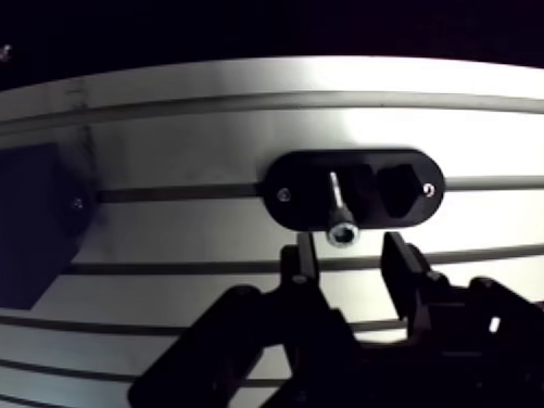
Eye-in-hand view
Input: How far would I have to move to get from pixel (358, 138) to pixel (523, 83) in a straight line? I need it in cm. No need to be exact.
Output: Around 11 centimeters.
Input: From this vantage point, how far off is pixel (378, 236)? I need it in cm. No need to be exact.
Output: Around 25 centimeters.
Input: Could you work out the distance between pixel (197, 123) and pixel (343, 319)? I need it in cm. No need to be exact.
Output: Around 15 centimeters.
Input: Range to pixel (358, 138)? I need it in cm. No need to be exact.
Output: Around 23 centimeters.
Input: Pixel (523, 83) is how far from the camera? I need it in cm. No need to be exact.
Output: Around 21 centimeters.
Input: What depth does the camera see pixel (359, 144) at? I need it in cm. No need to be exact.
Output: Around 23 centimeters.
